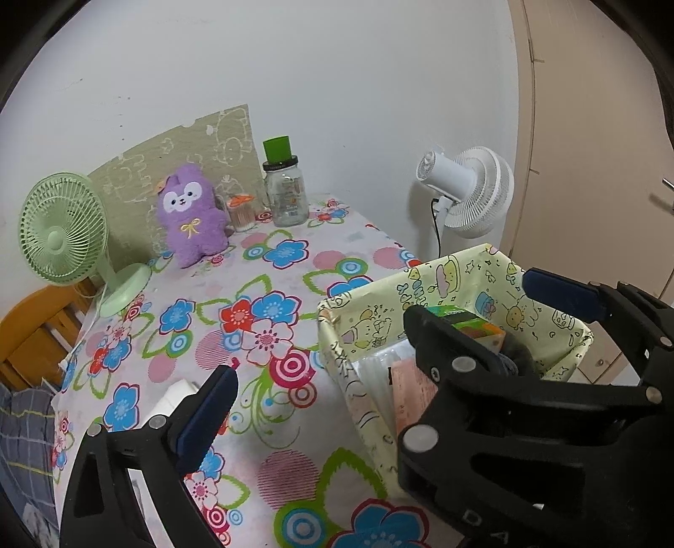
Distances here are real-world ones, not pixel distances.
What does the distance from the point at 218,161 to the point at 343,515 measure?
2.177 ft

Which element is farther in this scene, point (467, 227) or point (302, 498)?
point (467, 227)

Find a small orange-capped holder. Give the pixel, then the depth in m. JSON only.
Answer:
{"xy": [241, 210], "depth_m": 0.516}

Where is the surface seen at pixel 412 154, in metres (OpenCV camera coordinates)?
(0.225, -0.436, 0.700)

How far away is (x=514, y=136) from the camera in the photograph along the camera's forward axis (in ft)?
2.580

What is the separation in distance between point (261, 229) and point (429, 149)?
0.595 m

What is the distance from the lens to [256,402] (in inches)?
9.68

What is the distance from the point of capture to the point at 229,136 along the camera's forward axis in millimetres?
475

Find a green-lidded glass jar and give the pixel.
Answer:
[286, 189]

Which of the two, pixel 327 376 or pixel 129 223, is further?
pixel 129 223

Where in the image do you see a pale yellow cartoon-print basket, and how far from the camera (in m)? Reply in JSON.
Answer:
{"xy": [421, 278], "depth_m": 0.224}

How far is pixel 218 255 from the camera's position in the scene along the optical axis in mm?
482

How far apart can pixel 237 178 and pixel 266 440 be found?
56.2 cm

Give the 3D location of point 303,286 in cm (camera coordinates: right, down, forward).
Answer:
(-5.3, -1.3, 37.8)

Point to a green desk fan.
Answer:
(63, 227)

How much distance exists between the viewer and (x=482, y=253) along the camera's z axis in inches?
9.43

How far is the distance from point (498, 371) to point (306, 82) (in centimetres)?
67.8

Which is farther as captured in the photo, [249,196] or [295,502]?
[249,196]

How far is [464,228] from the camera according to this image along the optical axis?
0.648 meters

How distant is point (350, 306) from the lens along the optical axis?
20.8 centimetres

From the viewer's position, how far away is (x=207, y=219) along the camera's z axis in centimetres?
45.6

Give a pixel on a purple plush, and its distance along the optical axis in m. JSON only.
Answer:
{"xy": [192, 215], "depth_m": 0.438}
